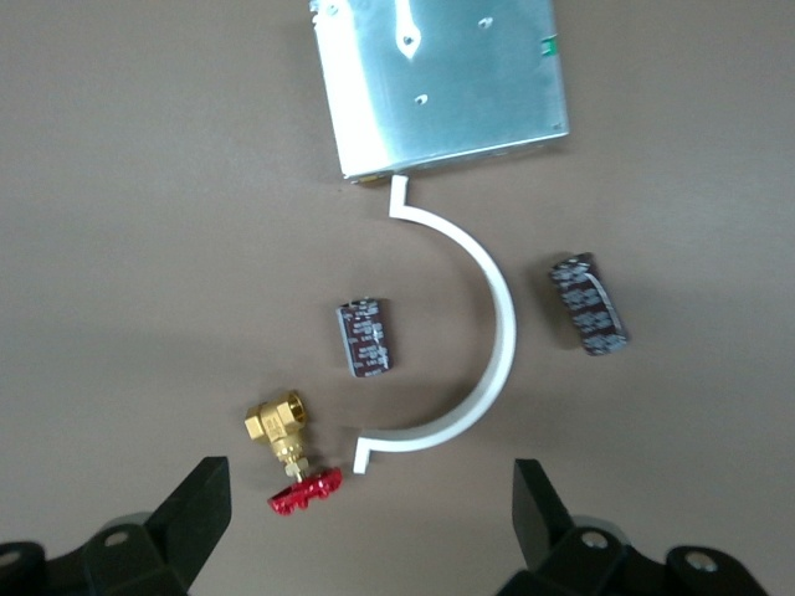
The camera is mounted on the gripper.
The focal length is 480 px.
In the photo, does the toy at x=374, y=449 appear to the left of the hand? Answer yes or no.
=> I can't tell, because I don't see any toy.
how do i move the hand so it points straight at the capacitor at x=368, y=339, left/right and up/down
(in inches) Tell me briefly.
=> Move the gripper 0.4 inches to the left and 1.0 inches up.
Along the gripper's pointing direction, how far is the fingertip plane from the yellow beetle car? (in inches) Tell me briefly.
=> I can't spot any yellow beetle car.
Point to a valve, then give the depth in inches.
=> x=288, y=451, 12.7 inches
